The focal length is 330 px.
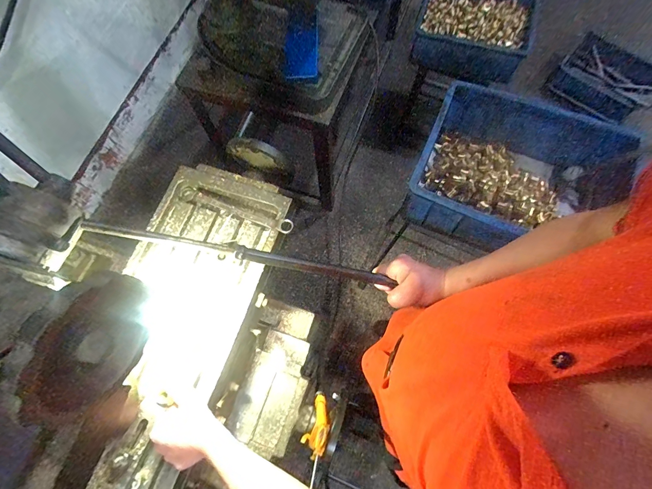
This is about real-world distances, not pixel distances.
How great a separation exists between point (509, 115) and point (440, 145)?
0.515 feet

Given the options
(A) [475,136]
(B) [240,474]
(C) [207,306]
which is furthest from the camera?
(A) [475,136]

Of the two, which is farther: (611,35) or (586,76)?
(586,76)

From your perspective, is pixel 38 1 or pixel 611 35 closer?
pixel 38 1

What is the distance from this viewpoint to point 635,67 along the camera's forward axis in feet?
4.863

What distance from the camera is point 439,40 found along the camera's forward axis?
50.25 inches

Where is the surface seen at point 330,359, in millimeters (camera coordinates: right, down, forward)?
(18, 464, 1350)

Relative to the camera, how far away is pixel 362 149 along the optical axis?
1493mm

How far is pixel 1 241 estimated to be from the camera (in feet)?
0.906

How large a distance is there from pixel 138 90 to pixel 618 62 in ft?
7.141

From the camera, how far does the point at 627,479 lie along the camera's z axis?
0.160 metres

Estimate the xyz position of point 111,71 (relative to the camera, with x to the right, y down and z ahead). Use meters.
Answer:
(-0.909, -0.733, 1.415)

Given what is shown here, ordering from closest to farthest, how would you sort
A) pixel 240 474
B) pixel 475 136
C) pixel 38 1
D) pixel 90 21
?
pixel 240 474 → pixel 475 136 → pixel 38 1 → pixel 90 21

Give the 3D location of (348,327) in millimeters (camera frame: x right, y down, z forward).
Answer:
(93, 346, 1382)

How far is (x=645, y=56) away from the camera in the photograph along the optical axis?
1443 mm

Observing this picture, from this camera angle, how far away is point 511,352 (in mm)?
240

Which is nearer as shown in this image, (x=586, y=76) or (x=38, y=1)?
(x=38, y=1)

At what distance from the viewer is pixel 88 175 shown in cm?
150.3

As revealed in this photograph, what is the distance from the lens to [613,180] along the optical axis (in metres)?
0.734

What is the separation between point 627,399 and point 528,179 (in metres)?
0.664

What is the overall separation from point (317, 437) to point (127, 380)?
340mm

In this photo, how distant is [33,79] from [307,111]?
1.012 meters

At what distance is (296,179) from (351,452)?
1.102 m
